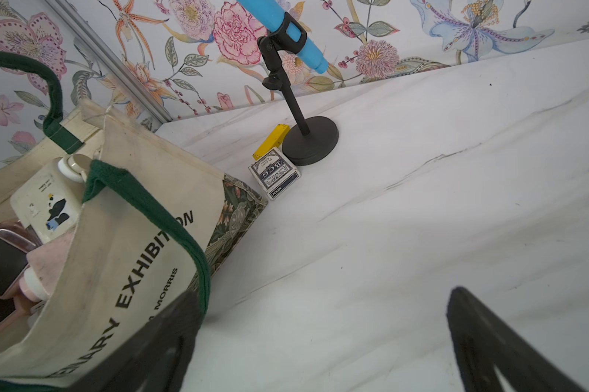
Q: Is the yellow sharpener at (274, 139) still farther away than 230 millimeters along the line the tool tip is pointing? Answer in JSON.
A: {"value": true}
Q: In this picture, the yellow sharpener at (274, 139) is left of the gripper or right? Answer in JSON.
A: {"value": "left"}
